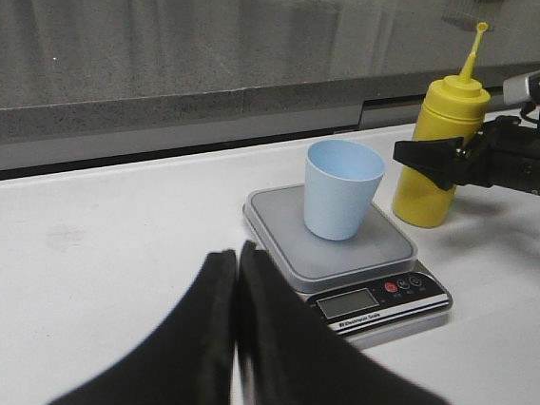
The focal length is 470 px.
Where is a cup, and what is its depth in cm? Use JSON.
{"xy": [342, 168], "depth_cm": 48.3}
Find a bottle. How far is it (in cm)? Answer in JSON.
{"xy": [456, 100], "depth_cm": 47.2}
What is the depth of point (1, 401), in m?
0.349
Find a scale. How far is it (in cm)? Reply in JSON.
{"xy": [365, 284], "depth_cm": 44.7}
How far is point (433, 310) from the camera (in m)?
0.428
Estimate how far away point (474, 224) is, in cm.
56.9
